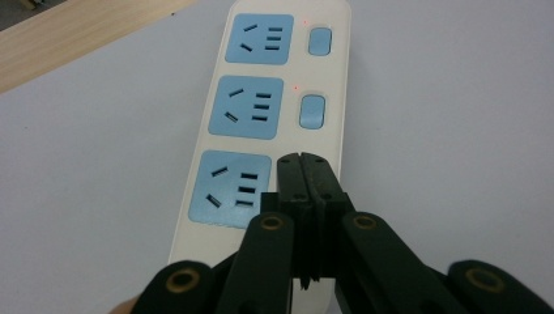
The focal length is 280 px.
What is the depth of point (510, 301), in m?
0.050
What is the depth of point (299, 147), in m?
0.132
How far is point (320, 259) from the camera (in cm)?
7.8
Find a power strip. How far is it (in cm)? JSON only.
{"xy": [261, 123], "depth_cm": 13.8}
